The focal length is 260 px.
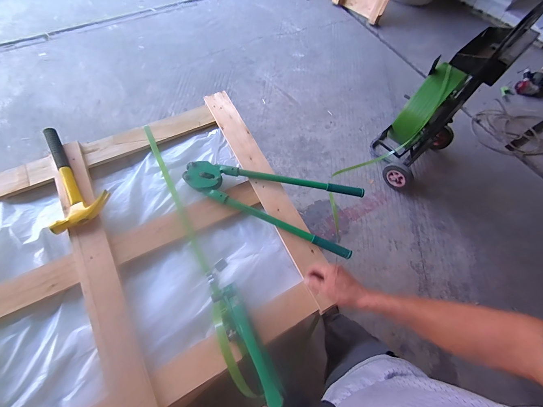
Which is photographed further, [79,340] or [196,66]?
[196,66]

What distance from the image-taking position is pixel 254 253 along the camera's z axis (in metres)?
0.70

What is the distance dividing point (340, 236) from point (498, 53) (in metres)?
1.10

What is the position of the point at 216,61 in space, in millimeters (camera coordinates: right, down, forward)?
(-507, -1317, 2351)

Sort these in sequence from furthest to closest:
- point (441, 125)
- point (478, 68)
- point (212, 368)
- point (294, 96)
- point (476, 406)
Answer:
point (294, 96), point (441, 125), point (478, 68), point (212, 368), point (476, 406)

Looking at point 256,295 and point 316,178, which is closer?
point 256,295

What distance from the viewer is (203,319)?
2.088 ft

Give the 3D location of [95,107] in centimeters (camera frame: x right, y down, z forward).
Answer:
(-132.0, -72.0, 192.6)

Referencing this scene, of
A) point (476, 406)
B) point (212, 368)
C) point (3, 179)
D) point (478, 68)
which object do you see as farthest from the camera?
point (478, 68)

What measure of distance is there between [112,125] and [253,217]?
165.3cm

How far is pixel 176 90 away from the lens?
208.9 cm

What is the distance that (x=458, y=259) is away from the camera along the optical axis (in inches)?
63.89

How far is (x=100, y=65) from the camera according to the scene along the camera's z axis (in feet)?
7.39

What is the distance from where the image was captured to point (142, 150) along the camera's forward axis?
813 mm

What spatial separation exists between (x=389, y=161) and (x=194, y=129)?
145.4 cm

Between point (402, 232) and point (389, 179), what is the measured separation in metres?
0.39

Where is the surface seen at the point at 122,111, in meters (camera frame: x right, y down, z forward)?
(-1.110, -0.688, 1.911)

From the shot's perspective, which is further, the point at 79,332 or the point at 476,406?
the point at 79,332

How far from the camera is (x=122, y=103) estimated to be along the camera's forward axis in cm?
196.7

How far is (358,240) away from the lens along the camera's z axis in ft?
5.07

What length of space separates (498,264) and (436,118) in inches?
42.18

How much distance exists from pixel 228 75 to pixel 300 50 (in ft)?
2.68

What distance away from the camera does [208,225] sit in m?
0.73
